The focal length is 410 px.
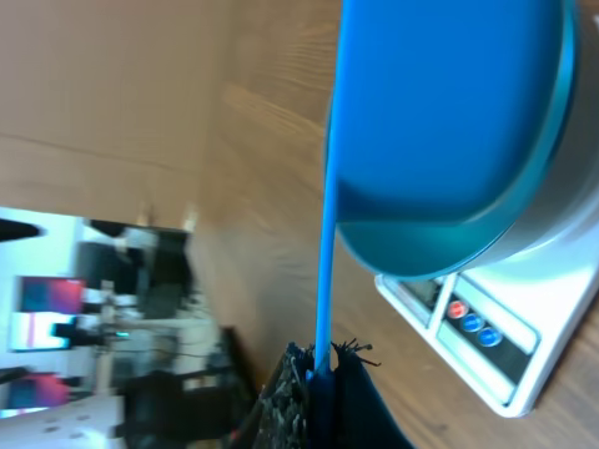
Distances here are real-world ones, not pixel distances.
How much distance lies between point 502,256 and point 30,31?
2.894 ft

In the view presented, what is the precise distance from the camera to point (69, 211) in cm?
86.4

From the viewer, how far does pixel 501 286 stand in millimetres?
231

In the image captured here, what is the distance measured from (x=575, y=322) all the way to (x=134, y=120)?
2.873ft

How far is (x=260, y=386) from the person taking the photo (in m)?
0.56

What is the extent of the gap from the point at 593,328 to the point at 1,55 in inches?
36.65

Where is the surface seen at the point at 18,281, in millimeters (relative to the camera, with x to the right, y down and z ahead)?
(-1888, 382, 2871)

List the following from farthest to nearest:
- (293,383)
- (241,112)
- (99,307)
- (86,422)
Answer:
1. (99,307)
2. (241,112)
3. (86,422)
4. (293,383)

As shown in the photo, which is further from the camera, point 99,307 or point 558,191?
point 99,307

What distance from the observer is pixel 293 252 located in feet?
1.72

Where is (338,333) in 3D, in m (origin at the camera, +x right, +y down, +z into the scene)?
(0.041, 0.112, 0.413)

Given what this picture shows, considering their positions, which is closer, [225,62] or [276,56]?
[276,56]

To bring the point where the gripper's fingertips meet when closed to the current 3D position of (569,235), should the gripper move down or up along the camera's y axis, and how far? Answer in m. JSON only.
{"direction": "up", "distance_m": 0.029}

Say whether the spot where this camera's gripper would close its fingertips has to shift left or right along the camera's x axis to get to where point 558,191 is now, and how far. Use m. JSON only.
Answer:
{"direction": "right", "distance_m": 0.094}

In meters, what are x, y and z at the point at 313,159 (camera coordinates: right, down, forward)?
(0.019, -0.082, 0.506)

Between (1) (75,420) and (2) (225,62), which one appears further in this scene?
(2) (225,62)

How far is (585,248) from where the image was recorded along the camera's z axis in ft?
0.62

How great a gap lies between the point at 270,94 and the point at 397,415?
1.706 ft

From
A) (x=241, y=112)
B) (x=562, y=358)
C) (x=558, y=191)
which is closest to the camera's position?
(x=558, y=191)

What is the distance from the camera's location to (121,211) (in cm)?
91.8

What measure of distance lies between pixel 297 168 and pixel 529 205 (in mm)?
415

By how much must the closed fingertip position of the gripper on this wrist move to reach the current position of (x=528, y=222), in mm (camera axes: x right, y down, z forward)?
(84, -35, 60)

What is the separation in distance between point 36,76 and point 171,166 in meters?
0.29

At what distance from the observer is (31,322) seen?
2.97 m

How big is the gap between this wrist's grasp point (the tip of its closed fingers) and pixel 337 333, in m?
0.33

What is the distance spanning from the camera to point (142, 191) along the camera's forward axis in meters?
0.93

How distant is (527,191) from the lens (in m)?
0.14
